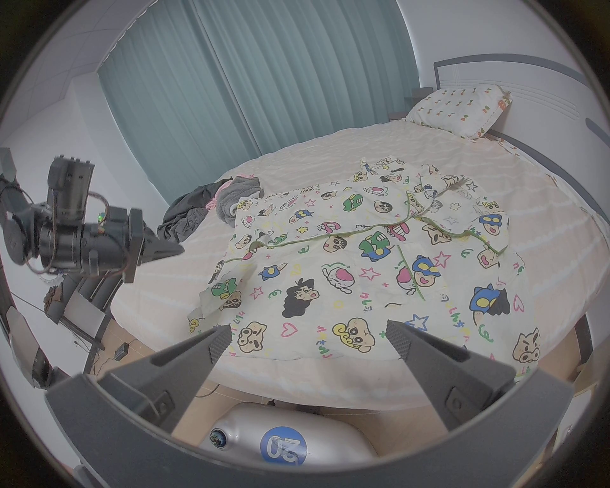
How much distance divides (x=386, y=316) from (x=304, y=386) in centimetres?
12.8

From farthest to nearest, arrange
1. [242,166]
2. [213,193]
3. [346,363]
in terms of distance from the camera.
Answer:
[242,166], [213,193], [346,363]

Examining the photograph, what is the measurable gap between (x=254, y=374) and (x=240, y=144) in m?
1.831

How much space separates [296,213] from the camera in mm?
380

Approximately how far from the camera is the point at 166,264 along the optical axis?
0.474m

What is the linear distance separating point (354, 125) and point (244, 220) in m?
1.505

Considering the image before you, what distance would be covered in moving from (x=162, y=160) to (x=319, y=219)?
2.352 m

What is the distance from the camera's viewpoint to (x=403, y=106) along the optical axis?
1.144 metres

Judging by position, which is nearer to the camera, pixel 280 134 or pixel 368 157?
pixel 368 157

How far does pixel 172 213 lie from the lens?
2.080 feet

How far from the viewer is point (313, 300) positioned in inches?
8.66

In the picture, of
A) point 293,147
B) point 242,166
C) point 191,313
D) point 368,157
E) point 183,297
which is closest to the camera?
point 191,313

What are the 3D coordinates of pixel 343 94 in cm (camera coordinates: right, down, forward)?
(34.1, -132.0, 111.9)

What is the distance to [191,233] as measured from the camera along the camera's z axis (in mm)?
580

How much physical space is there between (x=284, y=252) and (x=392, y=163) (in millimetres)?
428

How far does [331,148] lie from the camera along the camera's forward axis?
30.83 inches

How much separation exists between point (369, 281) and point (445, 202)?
24.2cm

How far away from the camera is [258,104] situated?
118.9cm

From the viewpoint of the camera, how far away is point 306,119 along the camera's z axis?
1297mm

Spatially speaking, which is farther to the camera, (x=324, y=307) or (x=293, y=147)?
(x=293, y=147)

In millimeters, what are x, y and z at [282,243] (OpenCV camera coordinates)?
(-43, -2, 310)

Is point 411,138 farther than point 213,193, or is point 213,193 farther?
point 213,193

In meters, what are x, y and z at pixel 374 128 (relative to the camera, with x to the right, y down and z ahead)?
(0.474, -0.792, 0.930)
